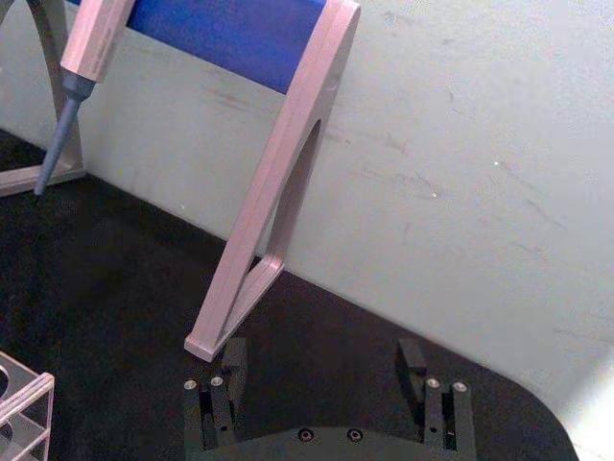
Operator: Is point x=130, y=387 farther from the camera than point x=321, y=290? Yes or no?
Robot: no
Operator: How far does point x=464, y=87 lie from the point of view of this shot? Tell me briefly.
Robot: 13.4 in from the camera.
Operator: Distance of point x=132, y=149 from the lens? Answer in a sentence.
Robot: It's roughly 18.2 in from the lens.
